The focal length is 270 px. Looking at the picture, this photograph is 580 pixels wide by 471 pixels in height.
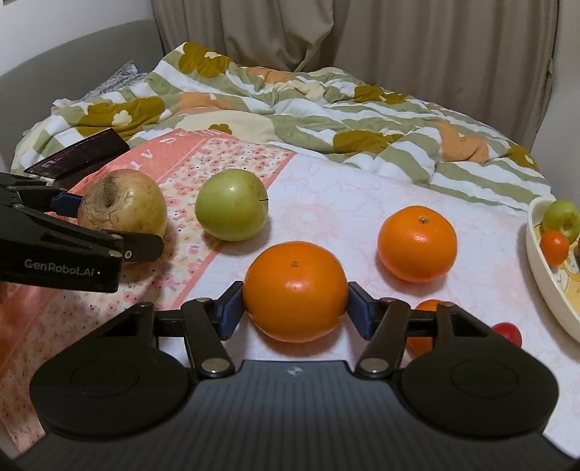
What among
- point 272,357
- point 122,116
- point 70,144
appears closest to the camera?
point 272,357

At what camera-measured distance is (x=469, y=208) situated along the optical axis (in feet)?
0.80

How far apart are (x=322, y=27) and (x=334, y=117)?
57.5 centimetres

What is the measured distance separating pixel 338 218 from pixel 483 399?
19.5 centimetres

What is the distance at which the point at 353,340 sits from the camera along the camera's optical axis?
152 millimetres

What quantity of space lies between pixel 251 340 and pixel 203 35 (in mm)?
1577

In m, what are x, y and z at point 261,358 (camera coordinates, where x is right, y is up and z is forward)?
(-0.019, -0.079, 0.143)

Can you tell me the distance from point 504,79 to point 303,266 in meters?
1.47

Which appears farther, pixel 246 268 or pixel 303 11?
pixel 303 11

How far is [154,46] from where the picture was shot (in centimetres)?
117.6

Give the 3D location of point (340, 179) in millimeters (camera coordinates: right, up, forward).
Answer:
(48, 44, 267)

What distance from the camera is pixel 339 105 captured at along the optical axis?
91.5 centimetres

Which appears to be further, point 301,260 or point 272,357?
point 272,357

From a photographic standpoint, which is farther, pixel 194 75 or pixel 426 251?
pixel 194 75

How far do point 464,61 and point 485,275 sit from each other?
1264 millimetres

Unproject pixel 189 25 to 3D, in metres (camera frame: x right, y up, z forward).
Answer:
(-0.586, 1.112, 1.137)

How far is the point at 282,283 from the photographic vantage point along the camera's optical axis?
4.51 inches

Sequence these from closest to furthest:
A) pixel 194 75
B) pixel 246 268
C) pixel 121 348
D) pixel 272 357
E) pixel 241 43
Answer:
1. pixel 121 348
2. pixel 272 357
3. pixel 246 268
4. pixel 194 75
5. pixel 241 43

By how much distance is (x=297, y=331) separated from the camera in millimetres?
114

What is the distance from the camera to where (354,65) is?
1153 mm

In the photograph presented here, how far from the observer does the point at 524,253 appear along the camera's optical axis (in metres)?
0.20

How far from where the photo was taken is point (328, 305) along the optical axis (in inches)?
4.49

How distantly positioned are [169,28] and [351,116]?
1246 millimetres
